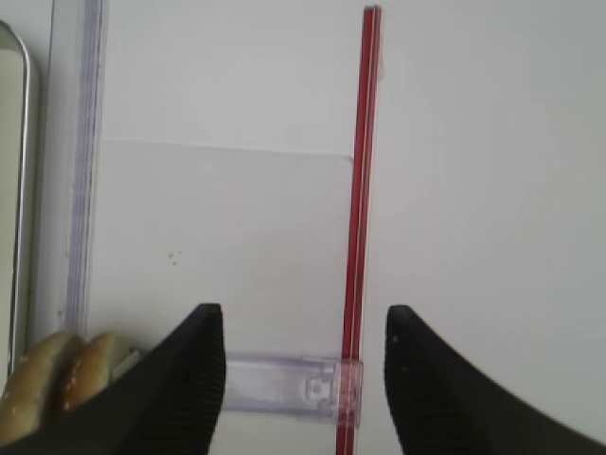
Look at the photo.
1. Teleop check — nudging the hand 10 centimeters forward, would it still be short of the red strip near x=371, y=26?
Yes.
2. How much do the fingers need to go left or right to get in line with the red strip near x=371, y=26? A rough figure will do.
Something like 4 centimeters right.
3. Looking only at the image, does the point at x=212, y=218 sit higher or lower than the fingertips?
In the image, the point at x=212, y=218 appears higher than the fingertips.
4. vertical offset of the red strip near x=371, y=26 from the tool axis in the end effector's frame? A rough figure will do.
Offset is 8 centimeters up.
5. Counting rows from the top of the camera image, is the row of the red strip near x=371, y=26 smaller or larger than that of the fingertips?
The row number is smaller for the red strip near x=371, y=26.
